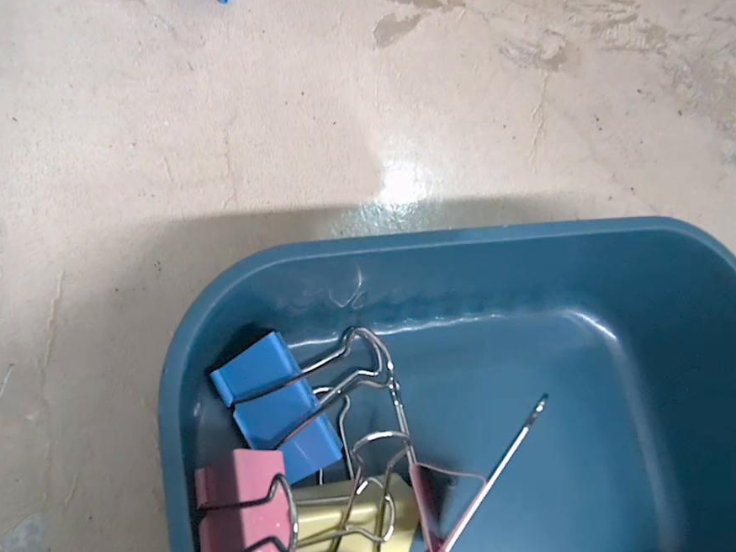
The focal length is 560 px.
Input: Please verify whether the lens is less than 5 inches from the point at (447, 180). True or false?
Output: false
Input: How far from the camera would you say the point at (500, 250) is? Roughly is fine.
Output: I'd say 8 inches.
Input: distance from camera to the point at (212, 207)? Roughly is fine.
Output: Looks like 9 inches.
